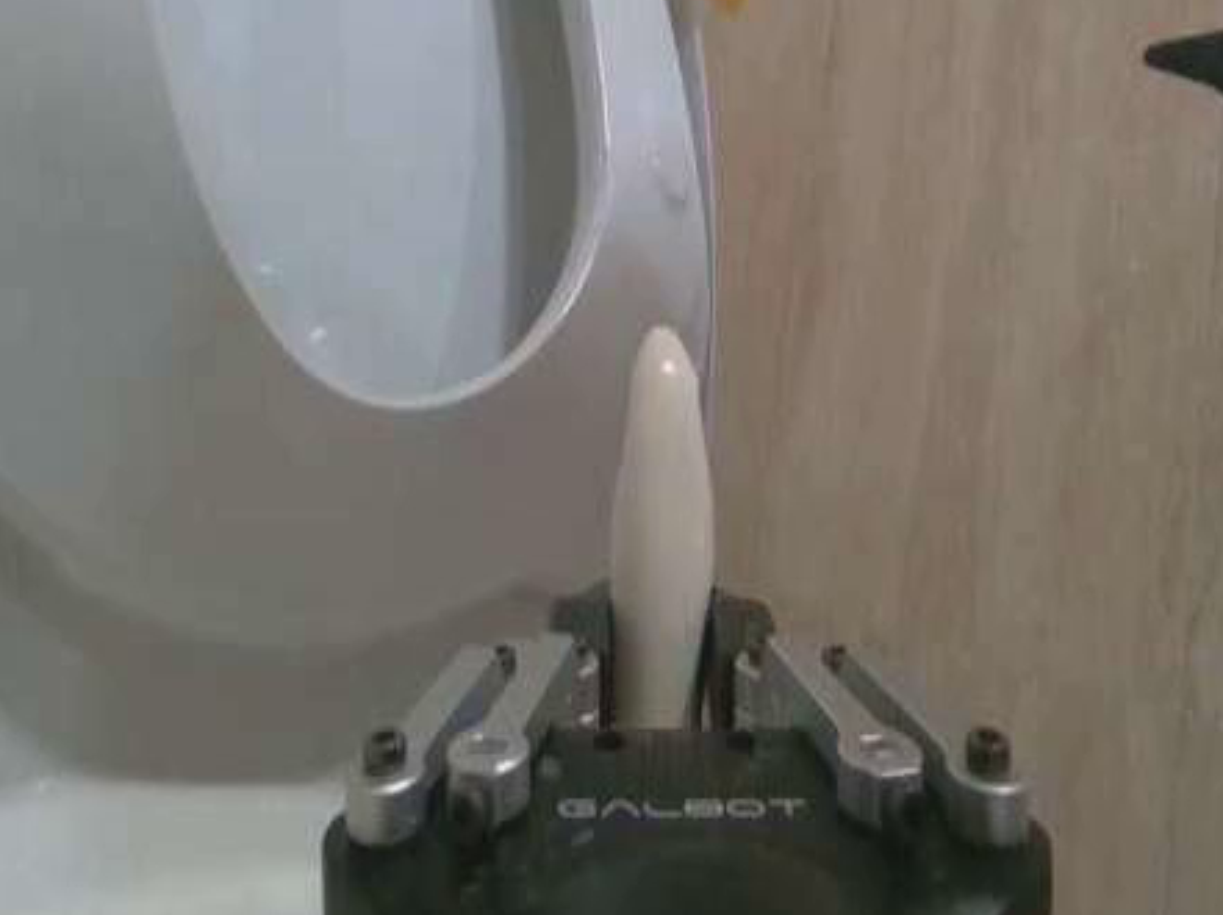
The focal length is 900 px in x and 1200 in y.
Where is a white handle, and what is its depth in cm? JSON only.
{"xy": [661, 514], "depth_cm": 18.1}
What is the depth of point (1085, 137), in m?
0.671
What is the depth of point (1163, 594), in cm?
57.9
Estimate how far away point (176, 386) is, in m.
0.263
